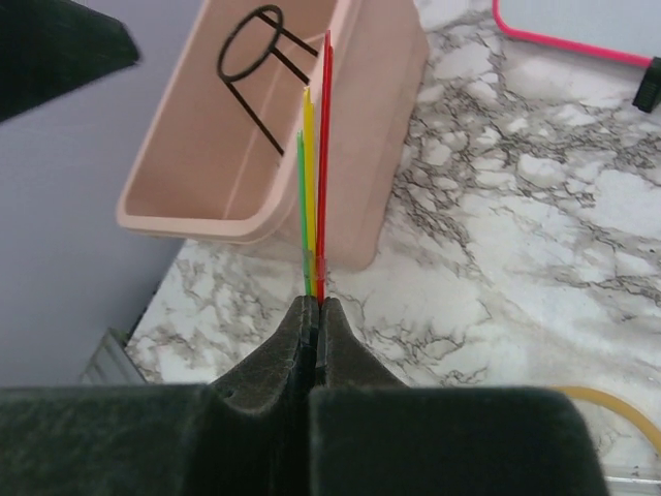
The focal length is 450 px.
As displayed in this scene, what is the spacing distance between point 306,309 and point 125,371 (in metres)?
0.520

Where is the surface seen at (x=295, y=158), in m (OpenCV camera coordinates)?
(-0.021, -0.055, 0.279)

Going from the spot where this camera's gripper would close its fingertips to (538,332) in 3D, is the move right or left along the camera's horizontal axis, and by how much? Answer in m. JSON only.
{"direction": "right", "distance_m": 0.141}

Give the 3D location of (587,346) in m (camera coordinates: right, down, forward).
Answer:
(0.160, 0.061, 0.274)

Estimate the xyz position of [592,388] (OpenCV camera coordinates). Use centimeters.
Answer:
(15.8, 8.4, 26.5)

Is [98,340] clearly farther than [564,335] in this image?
Yes

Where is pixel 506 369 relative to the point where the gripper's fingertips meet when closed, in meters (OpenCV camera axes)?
(0.121, 0.062, 0.149)

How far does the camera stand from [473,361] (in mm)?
313

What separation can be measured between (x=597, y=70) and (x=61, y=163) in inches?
21.36

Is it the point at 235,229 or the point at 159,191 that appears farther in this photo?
the point at 159,191

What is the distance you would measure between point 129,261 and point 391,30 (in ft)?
1.470

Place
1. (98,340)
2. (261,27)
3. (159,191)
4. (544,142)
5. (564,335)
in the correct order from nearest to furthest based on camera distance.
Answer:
(564,335)
(544,142)
(159,191)
(261,27)
(98,340)

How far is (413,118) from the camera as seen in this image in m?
0.428

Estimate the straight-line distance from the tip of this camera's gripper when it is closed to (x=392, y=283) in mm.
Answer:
233

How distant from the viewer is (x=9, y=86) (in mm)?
144

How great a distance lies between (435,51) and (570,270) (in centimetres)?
26.3

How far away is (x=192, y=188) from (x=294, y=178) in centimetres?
20.7

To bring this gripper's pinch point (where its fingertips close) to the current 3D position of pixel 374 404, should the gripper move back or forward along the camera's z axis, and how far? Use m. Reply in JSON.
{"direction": "back", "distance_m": 0.116}

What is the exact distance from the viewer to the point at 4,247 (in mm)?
506

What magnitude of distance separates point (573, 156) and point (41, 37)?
0.324 meters

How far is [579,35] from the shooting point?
32.1 centimetres

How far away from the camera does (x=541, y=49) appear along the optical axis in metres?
0.371

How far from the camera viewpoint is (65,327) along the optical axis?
1.914ft

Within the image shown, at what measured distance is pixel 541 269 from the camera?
0.308 m

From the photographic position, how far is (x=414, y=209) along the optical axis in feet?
1.278

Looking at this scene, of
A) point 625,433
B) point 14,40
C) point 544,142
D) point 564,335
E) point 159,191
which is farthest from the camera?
point 159,191

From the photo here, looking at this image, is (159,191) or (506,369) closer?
(506,369)
